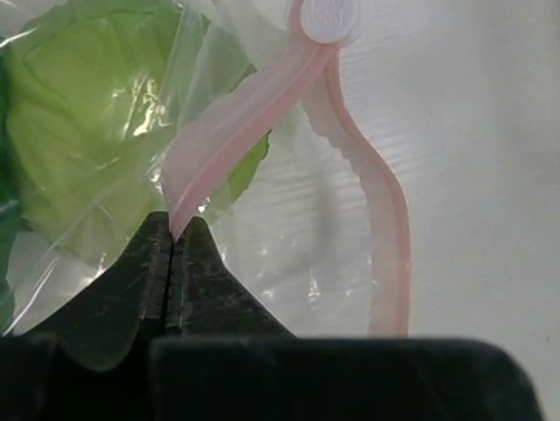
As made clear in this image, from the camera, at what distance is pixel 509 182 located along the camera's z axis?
12.32 inches

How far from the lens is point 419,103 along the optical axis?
28.9 cm

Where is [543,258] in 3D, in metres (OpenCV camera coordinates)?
(0.133, 0.024, 0.331)

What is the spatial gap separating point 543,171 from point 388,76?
0.097 m

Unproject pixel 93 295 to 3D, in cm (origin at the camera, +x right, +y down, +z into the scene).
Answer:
(-2.9, 1.3, 9.2)

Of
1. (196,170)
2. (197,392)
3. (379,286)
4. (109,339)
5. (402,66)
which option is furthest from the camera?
(379,286)

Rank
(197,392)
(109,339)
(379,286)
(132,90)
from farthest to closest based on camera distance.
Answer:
(379,286), (132,90), (109,339), (197,392)

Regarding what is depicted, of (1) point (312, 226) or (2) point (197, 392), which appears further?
(1) point (312, 226)

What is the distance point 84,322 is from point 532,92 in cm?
27.5

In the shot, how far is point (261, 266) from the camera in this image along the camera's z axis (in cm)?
29.0

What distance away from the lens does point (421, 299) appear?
31.9 cm

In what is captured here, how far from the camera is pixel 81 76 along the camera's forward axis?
19.7 centimetres

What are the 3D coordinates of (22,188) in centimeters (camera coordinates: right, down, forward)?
(-9.0, -0.7, 20.4)

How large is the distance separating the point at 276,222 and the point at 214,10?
0.330 ft

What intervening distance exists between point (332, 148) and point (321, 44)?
0.135m

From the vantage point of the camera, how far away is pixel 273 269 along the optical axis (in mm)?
292

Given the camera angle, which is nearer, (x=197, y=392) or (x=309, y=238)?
(x=197, y=392)

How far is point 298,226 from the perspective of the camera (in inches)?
11.42

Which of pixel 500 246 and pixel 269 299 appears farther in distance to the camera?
pixel 500 246

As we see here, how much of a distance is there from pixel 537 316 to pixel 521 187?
0.072 metres

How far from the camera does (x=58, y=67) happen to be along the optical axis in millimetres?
196

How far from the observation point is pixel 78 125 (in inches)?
7.74

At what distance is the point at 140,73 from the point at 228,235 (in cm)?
10.1
